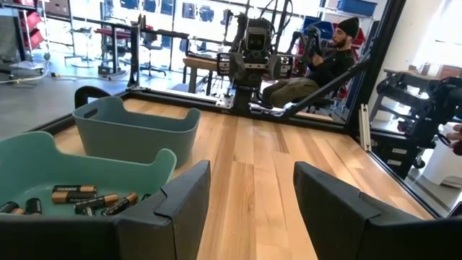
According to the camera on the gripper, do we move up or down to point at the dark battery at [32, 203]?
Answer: Down
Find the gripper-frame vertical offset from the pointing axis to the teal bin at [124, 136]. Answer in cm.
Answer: 7.7 cm down
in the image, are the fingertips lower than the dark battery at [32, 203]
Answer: No
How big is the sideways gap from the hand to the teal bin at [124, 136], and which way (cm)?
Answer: 18.5 cm to the left
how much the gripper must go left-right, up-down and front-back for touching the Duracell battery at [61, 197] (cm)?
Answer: 22.9 cm to the left, 12.3 cm down, 15.2 cm forward
